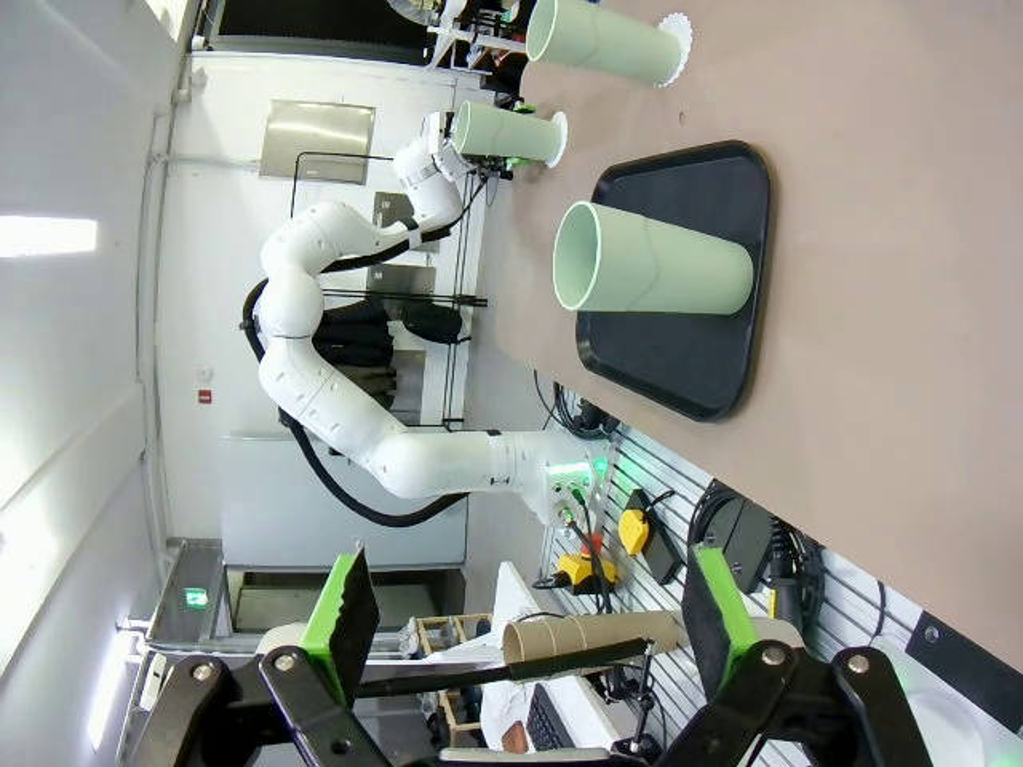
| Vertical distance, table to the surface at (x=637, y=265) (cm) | 12.6 |
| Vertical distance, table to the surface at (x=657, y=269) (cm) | 10.6 |
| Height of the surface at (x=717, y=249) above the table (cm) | 3.9 |
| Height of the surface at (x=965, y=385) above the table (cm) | 0.0 |
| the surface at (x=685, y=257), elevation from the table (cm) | 7.7 |
